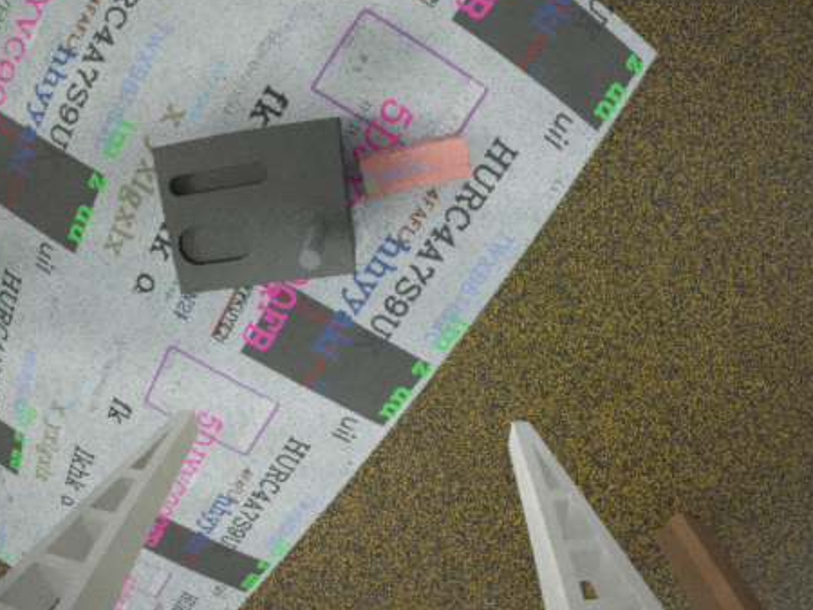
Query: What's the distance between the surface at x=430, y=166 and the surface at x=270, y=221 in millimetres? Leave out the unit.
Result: 114
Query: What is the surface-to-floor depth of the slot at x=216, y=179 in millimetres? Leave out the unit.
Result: 11
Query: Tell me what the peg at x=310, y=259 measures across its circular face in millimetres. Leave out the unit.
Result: 10
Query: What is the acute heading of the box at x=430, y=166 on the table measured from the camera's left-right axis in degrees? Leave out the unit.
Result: 12
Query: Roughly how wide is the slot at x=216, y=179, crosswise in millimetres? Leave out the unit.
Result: 13
